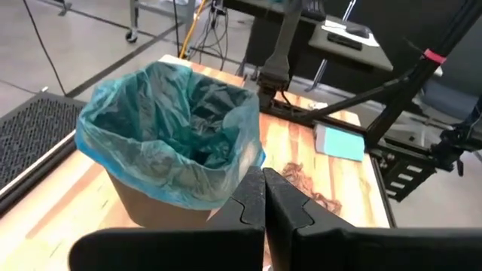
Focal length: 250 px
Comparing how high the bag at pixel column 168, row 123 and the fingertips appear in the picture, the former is higher.
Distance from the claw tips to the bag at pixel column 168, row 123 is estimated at 32.7 cm.
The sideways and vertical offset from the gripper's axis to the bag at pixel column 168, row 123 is 13.5 cm to the left and 6.1 cm down.
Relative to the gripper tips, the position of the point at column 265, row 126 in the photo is higher.
